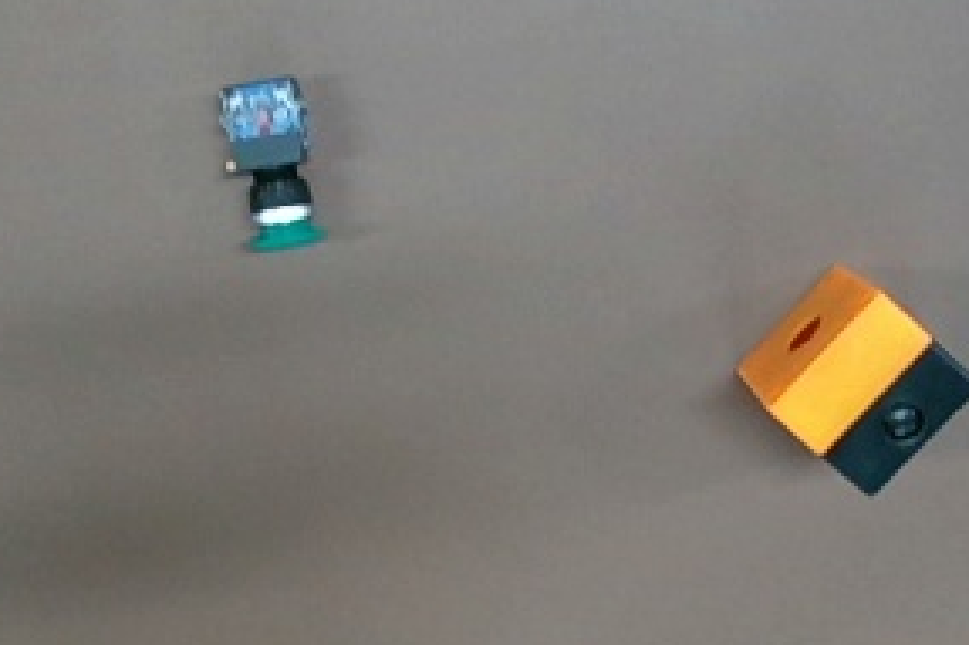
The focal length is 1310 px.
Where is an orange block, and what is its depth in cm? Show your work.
Position in the image: (845, 342)
Edges: (775, 418), (889, 297)
Apparent size = √((889 − 775)² + (418 − 297)²) = 166 px
Real size ≈ 7.2 cm
Distance from the camera = focal length × real size / apparent size = 1310 × 7.2 / 166 = 56.8 cm
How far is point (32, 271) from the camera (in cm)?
64.9
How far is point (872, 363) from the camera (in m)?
0.574
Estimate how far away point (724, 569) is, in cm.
68.0
